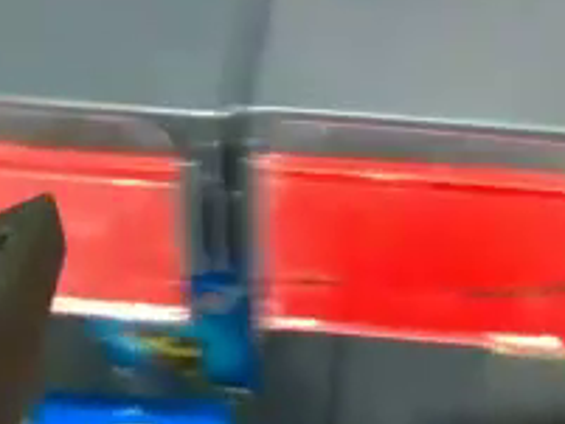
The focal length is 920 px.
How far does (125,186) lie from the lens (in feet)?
0.670

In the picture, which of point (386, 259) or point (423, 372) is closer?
point (386, 259)

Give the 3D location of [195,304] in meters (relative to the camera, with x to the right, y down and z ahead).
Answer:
(-0.020, 0.021, 0.212)

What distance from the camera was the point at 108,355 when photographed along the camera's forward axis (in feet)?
1.794

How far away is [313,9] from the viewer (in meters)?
0.215

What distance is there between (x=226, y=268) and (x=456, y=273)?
0.170 feet

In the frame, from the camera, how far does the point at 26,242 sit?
4.38 inches

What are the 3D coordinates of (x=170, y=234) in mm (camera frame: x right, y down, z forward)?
(-25, 5, 208)

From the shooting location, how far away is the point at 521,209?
7.53 inches

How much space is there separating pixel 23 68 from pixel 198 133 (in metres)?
0.044

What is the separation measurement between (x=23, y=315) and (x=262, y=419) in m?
0.465

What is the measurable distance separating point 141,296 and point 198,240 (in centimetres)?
2.2

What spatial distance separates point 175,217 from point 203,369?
35.2 centimetres

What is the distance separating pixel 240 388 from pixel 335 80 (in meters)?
0.384

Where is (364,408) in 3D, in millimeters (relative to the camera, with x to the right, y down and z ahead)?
(51, 121, 556)

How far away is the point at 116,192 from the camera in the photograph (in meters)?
0.205

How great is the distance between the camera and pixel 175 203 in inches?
8.00

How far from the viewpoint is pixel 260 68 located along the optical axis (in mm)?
206

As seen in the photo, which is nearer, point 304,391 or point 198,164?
point 198,164

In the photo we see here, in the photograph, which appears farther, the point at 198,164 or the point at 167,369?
the point at 167,369

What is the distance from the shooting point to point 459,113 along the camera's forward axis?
0.636ft
